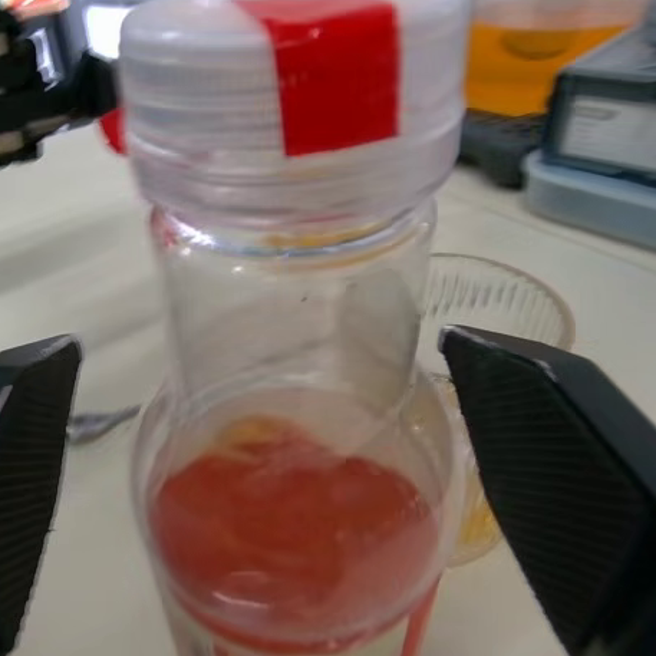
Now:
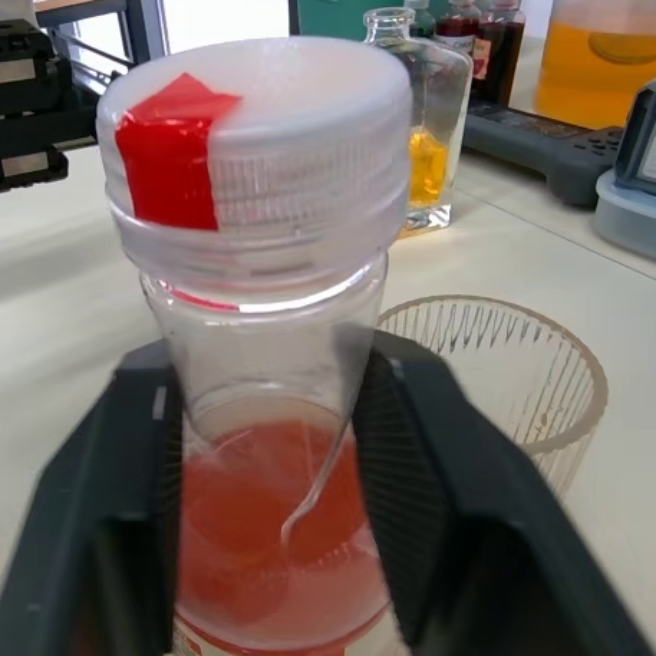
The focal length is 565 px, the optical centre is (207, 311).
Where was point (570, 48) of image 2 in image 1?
[487, 47]
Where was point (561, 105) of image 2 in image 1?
[483, 97]
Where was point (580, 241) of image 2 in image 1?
[514, 217]
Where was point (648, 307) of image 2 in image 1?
[582, 270]
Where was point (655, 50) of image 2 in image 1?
[560, 45]
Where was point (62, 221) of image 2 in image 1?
[16, 229]
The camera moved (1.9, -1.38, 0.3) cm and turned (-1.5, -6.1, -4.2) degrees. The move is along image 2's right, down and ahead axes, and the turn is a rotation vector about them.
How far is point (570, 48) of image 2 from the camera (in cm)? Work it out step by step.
Same point in image 1: (487, 47)
Lens distortion: too large to triangulate
Estimated depth ≈ 47.7 cm
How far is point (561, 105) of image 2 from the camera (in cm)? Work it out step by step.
Same point in image 1: (483, 97)
Lens distortion: too large to triangulate
Estimated depth ≈ 49.8 cm
